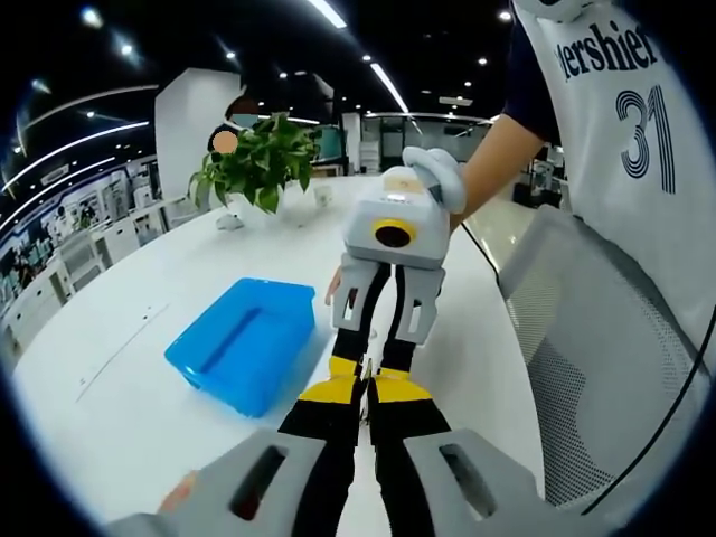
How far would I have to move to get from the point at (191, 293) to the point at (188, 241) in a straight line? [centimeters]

41.1

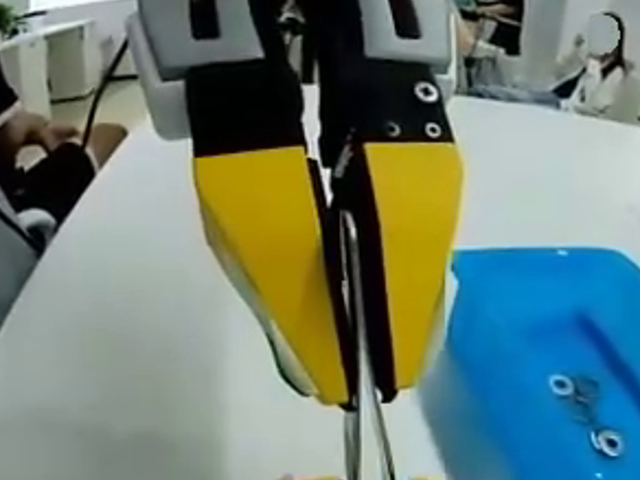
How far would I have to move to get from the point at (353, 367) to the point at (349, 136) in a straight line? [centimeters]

4.5

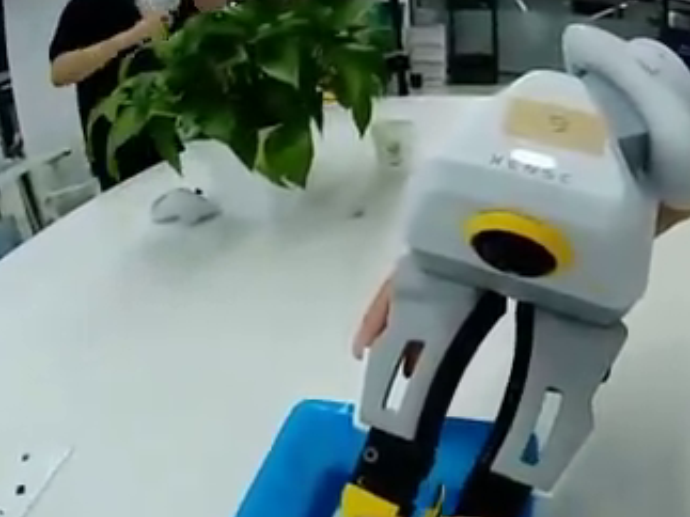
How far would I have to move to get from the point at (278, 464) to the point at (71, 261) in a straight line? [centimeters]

59.0

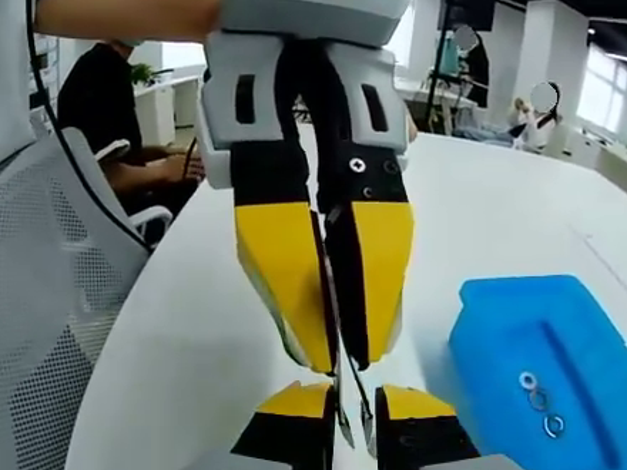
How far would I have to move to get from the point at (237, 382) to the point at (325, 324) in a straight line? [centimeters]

13.2

